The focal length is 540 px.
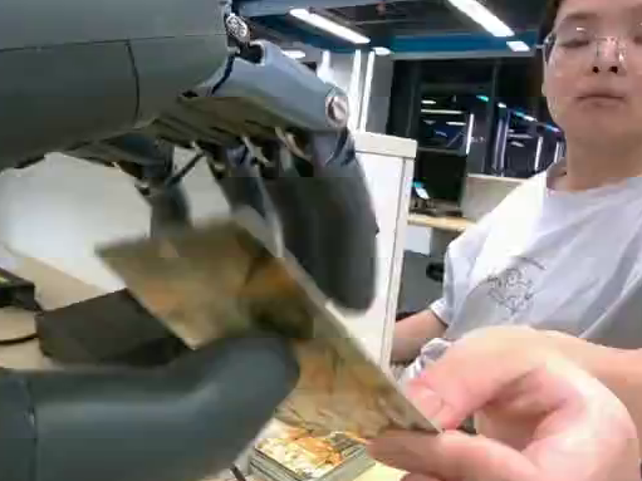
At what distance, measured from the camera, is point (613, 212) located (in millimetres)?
580

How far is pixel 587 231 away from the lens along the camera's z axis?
1.943 feet

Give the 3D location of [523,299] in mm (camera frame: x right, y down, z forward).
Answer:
(230, 67, 622)

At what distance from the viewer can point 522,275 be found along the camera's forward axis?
63.0 cm

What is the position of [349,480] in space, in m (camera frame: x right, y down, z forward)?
(0.020, 0.167, 0.382)

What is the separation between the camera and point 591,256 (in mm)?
583

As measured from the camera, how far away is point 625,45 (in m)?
0.529

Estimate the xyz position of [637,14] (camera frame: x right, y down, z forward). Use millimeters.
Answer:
(308, -221, 521)

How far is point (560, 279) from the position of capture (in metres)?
0.598

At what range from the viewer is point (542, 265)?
61.7 cm

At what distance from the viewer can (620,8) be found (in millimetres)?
526

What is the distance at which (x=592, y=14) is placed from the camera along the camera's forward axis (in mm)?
541
